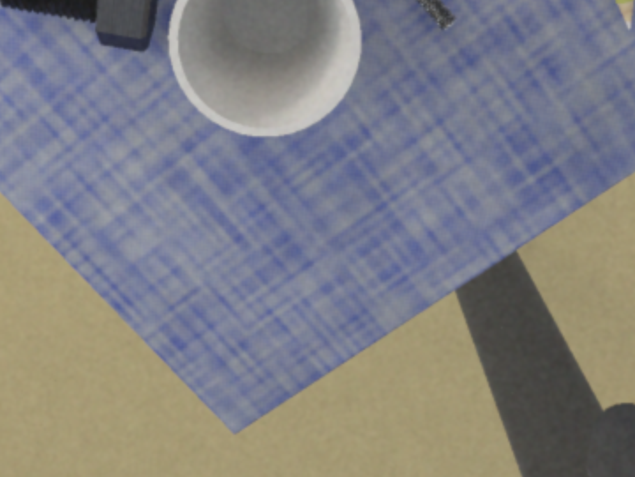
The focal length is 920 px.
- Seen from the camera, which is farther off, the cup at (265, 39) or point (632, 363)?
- Point (632, 363).
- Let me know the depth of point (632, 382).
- About 131.7 centimeters.
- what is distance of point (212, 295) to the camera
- About 43.6 centimeters.
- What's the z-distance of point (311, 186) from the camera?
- About 41.5 centimeters.
